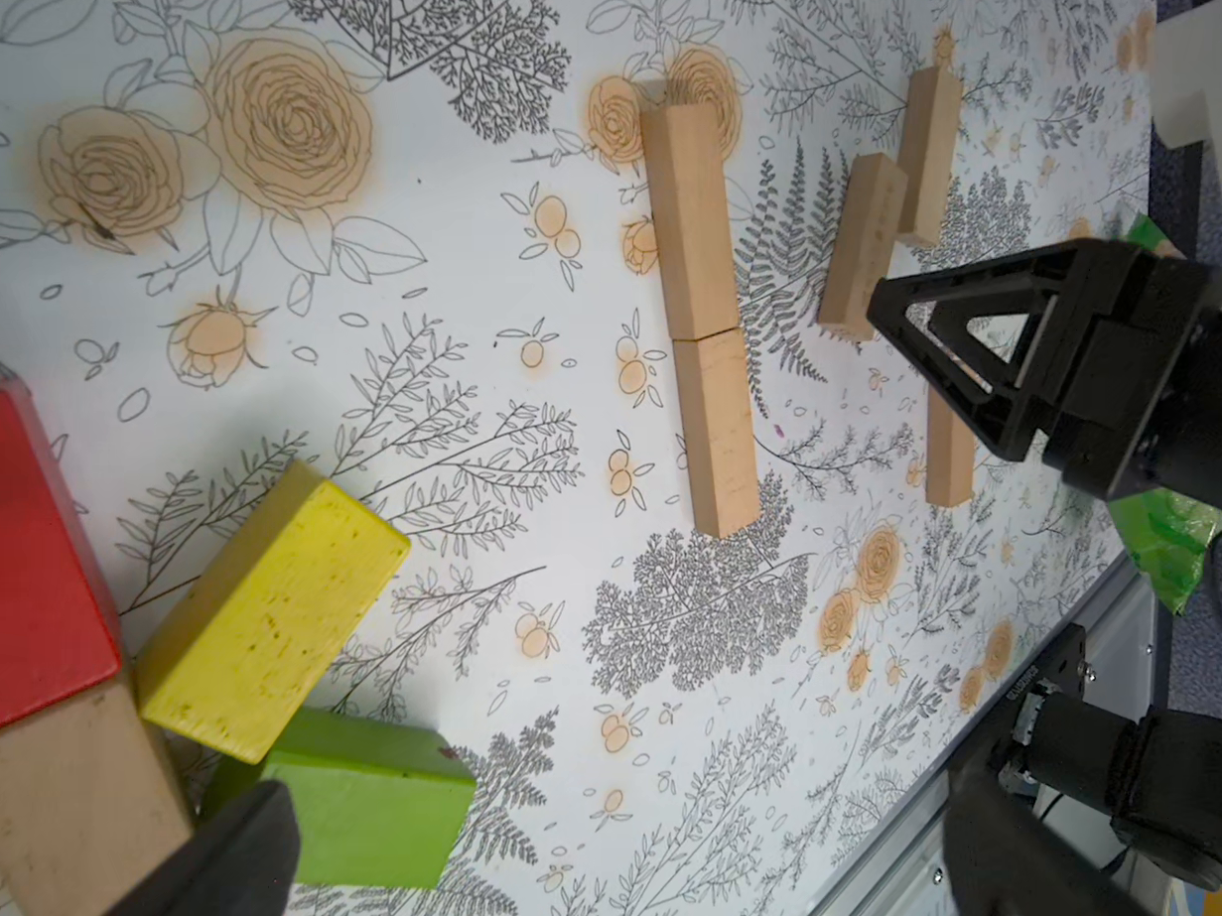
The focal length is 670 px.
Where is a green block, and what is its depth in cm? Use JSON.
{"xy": [378, 783], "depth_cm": 17.4}
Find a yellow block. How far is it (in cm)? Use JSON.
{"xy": [233, 663], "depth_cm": 15.0}
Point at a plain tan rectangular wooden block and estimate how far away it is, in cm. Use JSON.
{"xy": [67, 783], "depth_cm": 13.4}
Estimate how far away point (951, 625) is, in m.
0.418
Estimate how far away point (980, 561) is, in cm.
43.2
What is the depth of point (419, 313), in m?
0.196
